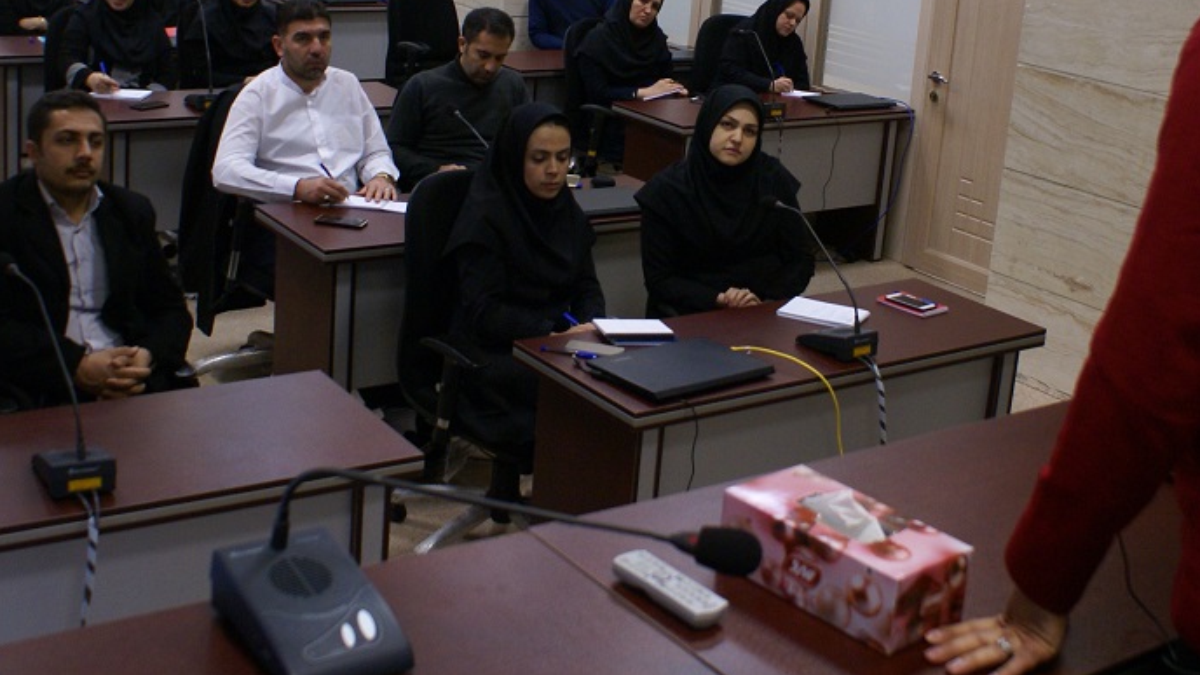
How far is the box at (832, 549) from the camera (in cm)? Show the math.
Edges: (723, 498), (963, 614)
Physical size across the line of sight: about 28.5 cm
Size in pixels = sqrt((963 - 723)^2 + (614 - 498)^2) = 267 px
Focal length: about 1520 px
Distance = focal length * physical size / size in pixels = 1520 * 28.5 / 267 = 162.2 cm
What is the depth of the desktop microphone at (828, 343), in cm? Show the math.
Edges: (782, 201), (873, 370)
Physical size across the line of sight: about 49.9 cm
Size in pixels = sqrt((873 - 782)^2 + (370 - 201)^2) = 192 px
Distance = focal length * physical size / size in pixels = 1520 * 49.9 / 192 = 395.0 cm
